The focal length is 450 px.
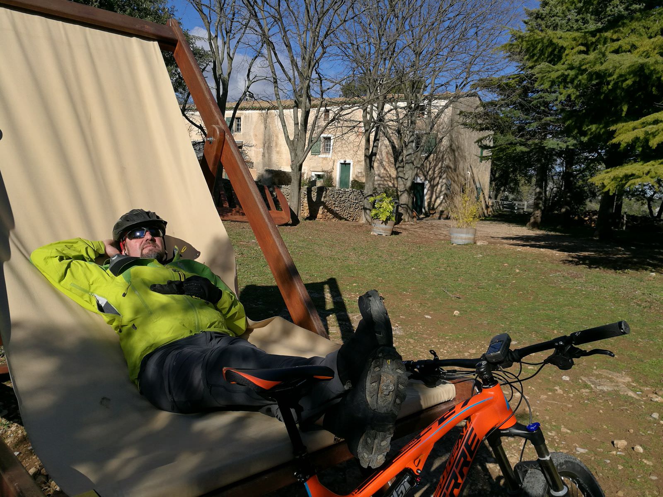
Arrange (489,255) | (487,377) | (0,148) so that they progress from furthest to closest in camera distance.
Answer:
1. (489,255)
2. (0,148)
3. (487,377)

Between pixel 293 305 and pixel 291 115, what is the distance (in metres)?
24.1

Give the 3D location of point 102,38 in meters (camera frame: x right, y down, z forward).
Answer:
(-1.56, -1.44, 3.11)

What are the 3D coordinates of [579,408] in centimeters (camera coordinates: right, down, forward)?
(164, 106, 300)

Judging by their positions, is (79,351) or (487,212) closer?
(79,351)

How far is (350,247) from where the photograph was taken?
9.59 m

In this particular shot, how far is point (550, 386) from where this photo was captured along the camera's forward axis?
131 inches

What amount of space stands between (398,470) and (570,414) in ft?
6.87

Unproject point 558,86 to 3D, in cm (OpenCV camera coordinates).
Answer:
(422, -301, 844)

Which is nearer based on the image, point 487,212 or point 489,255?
point 489,255

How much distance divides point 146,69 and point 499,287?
5268 mm

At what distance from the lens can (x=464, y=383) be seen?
2.08 m

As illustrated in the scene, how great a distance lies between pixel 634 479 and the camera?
229cm

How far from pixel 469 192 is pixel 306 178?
473 inches

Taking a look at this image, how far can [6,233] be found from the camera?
2.24m

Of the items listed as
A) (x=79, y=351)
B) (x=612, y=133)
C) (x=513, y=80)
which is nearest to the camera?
(x=79, y=351)

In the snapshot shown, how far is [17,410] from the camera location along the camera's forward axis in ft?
9.00

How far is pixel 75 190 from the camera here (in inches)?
106

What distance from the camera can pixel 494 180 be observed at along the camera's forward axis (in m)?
27.5

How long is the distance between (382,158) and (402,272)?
47.3 feet

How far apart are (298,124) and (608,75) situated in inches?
364

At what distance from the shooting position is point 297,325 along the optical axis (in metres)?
2.65

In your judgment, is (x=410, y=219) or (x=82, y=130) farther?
(x=410, y=219)
